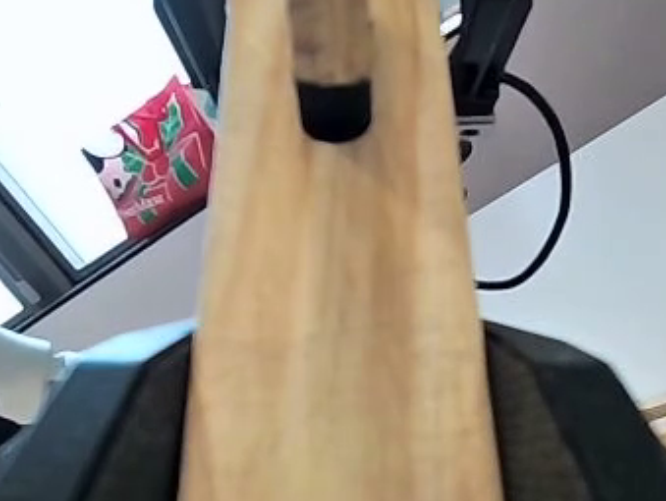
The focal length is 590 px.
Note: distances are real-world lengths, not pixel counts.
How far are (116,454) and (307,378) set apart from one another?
0.028m

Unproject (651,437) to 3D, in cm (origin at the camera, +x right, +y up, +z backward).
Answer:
(3.4, -2.0, -6.2)

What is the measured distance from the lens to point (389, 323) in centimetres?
8.5

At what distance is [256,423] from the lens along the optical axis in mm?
77

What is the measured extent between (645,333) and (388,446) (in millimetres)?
438

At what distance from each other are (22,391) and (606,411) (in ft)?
1.091

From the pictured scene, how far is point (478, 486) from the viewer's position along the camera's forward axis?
73mm

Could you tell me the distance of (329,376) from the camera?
0.265ft

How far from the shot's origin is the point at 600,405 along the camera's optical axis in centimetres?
6.5

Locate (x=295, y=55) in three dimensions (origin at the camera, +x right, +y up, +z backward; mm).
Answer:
(-5, 28, -90)

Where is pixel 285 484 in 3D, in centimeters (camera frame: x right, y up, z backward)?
(-0.6, -3.0, -7.3)

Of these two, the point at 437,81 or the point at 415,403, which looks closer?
the point at 415,403

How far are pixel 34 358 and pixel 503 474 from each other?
1.087 ft

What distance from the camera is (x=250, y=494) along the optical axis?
0.072 meters

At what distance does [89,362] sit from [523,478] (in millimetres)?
56

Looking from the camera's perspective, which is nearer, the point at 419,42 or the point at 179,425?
the point at 179,425

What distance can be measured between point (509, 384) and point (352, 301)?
0.025m

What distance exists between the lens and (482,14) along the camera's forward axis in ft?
0.526

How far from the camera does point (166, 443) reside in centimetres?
7.3

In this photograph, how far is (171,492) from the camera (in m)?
0.074
